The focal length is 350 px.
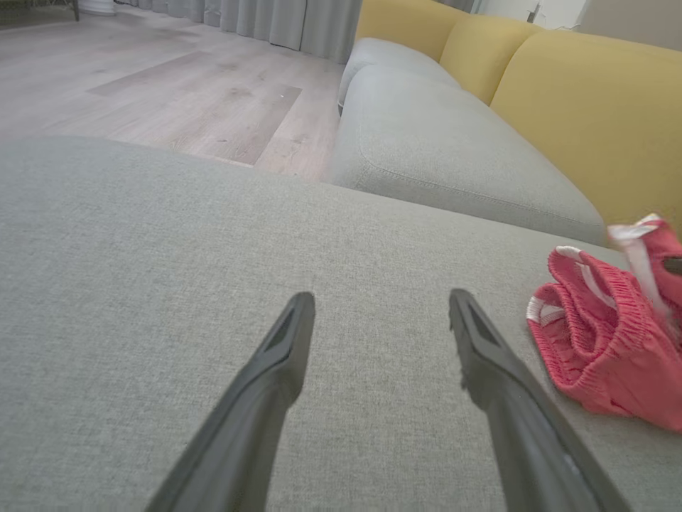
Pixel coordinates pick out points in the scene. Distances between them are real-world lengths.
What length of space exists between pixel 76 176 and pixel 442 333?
13.34 inches

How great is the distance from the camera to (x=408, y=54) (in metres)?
2.084

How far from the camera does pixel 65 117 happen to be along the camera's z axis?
124.7 centimetres

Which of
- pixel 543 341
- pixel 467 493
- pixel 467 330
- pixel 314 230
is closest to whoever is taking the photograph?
pixel 467 330

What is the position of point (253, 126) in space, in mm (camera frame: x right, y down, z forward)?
(-371, -556, 1567)

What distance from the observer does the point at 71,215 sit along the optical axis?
0.278 meters

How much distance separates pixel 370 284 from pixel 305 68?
2.987 m

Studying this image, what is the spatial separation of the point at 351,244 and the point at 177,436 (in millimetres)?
191

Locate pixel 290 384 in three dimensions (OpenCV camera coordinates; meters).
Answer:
(-0.012, 0.030, 0.082)

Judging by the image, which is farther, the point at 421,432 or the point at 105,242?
the point at 105,242

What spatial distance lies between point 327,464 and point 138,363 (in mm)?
110

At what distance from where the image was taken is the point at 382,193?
617 millimetres

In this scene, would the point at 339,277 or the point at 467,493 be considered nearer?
the point at 467,493

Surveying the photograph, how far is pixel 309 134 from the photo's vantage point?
1.663 m

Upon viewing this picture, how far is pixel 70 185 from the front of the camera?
0.312 metres

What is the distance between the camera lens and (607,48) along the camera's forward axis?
88.3 centimetres

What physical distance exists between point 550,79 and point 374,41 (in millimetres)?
1515

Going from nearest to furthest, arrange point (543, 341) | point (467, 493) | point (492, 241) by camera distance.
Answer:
point (467, 493) < point (543, 341) < point (492, 241)

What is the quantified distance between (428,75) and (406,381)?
5.553 feet

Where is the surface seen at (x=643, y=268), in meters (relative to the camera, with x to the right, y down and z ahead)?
(0.232, 0.009, 0.239)

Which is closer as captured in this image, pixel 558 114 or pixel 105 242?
pixel 105 242

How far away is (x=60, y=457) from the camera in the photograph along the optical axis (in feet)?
0.492

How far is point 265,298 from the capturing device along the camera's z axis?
238 millimetres
